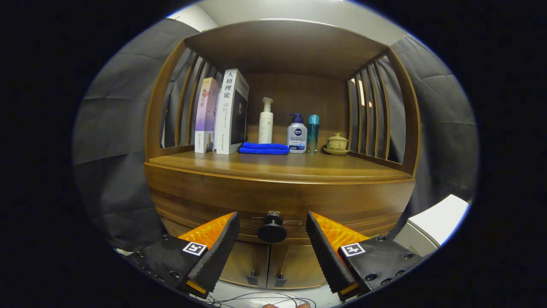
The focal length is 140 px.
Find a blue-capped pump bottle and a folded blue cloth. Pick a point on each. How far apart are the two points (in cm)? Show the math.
Blue-capped pump bottle: pixel (297, 134), depth ≈ 41.2 cm
Folded blue cloth: pixel (264, 146), depth ≈ 37.2 cm
Difference in the image plane ≈ 10.5 cm
Depth difference = 41.2 − 37.2 = 4.0 cm
Total distance = √(difference in the image plane² + depth difference²) = √(10.5² + 4.0²) = 11.2 cm
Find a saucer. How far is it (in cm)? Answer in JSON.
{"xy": [336, 152], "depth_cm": 42.5}
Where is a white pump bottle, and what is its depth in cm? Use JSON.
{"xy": [265, 122], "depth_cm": 42.2}
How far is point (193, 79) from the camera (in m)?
0.303
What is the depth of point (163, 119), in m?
0.581
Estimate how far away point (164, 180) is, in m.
0.192
